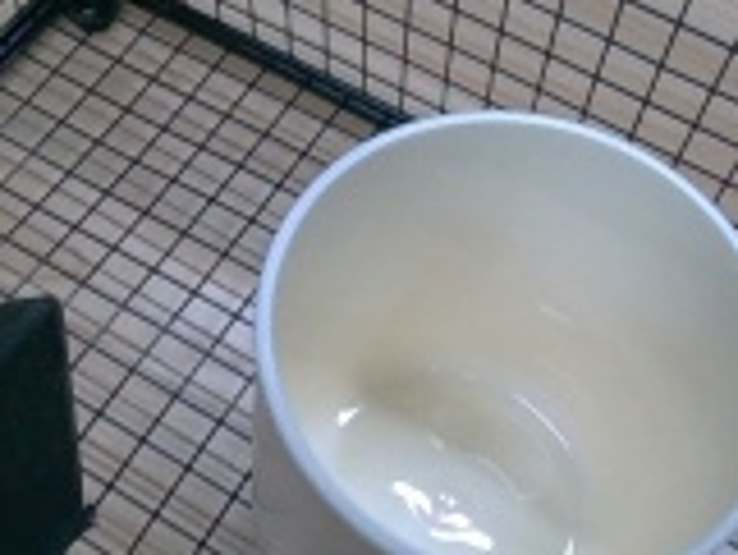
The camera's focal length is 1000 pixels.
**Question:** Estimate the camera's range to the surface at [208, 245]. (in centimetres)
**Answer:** 26.8 cm

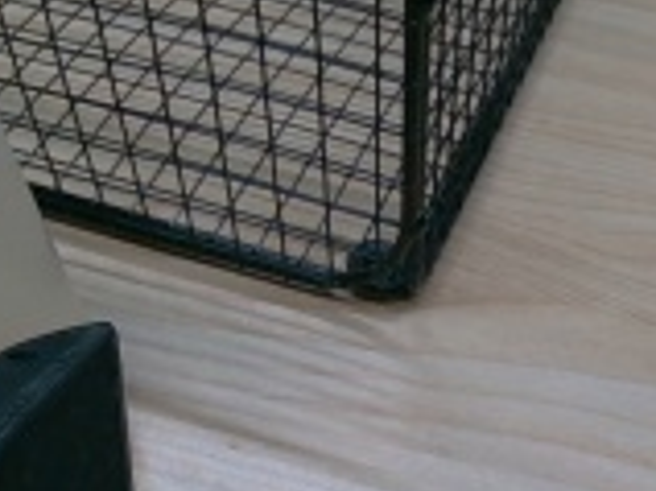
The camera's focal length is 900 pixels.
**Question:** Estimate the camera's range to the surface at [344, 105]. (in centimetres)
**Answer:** 28.5 cm

